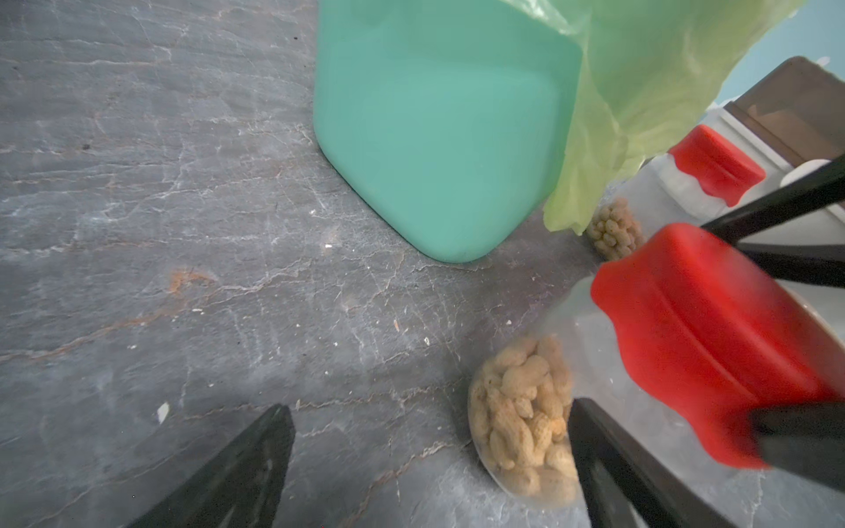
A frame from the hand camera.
- The peanuts seen at (520, 425) is the target. How far do I shift sideways and vertically to align?
[a] right by 1.6 in, up by 1.2 in [b] right by 1.6 in, down by 1.2 in [c] left by 1.6 in, up by 1.2 in [d] left by 1.6 in, down by 1.2 in
- b
- Along the hand's own axes, what displacement gets it to the bin seen at (435, 137)?
[a] right by 0.2 in, down by 2.8 in, forward by 4.0 in [b] right by 0.2 in, up by 2.8 in, forward by 4.0 in
- b
